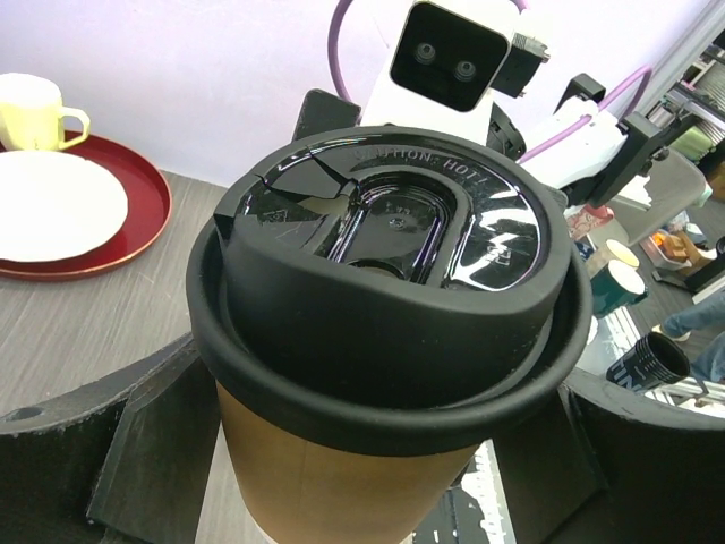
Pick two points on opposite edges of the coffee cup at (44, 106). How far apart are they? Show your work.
Physical size ≈ 9.8 cm
Endpoints: (44, 79), (44, 150)
Apparent size = 150 - 79 = 71 px
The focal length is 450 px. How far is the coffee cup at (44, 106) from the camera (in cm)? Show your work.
Distance = focal length × physical size / apparent size = 450 × 9.8 / 71 = 62.1 cm
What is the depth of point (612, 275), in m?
0.901
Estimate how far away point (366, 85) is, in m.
0.706
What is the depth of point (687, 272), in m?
3.096
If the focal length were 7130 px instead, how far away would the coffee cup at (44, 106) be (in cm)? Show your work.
Distance = focal length × physical size / apparent size = 7130 × 9.8 / 71 = 984.1 cm
